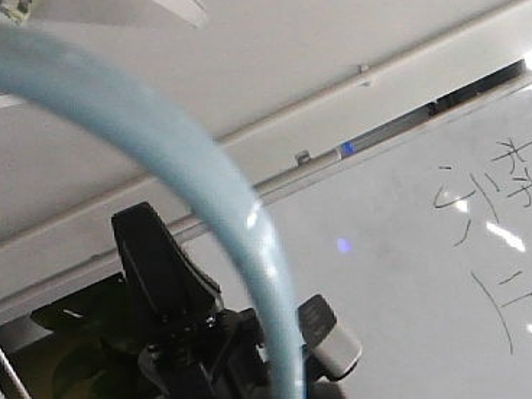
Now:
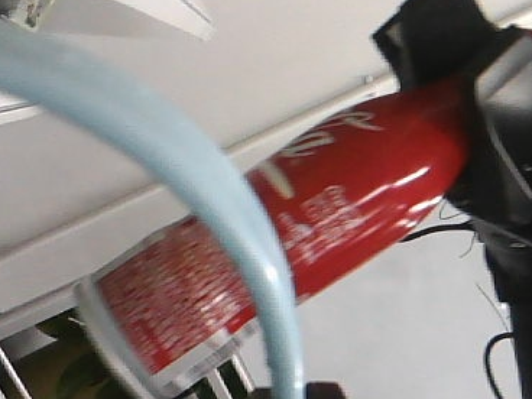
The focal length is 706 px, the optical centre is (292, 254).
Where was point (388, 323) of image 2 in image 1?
[382, 312]
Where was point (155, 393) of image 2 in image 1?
moved
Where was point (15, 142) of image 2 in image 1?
[7, 131]
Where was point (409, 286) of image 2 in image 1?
[404, 275]
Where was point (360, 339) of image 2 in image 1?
[354, 328]
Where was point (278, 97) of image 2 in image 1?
[272, 86]
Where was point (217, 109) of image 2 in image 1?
[211, 98]
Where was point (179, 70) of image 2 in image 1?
[173, 58]
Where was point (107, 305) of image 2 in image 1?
moved
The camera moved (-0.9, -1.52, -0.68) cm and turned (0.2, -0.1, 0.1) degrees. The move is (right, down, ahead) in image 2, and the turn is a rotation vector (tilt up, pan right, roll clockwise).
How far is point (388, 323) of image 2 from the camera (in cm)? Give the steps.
Same point in image 1: (382, 312)
Lens distortion: small
With the camera's turn undone = (382, 312) rotated by (-0.2, 0.1, -0.1) degrees = (383, 314)
Shift in y = 314 - 323 = -9 px, too small to triangulate
Estimated depth ≈ 122.9 cm
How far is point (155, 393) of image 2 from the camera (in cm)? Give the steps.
Same point in image 1: it moved, so can't triangulate
Estimated depth ≈ 19.1 cm
